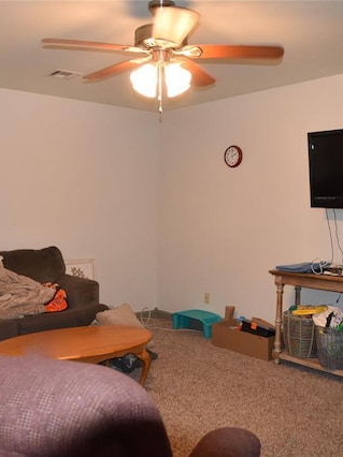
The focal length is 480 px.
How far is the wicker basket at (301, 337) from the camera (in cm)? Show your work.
Endpoints: (298, 315), (298, 357)
Physical span ~ 34.2 cm
Span in pixels = 357 - 315 = 42 px
Distance = focal length * physical span / span in pixels = 480 * 34.2 / 42 = 390.9 cm
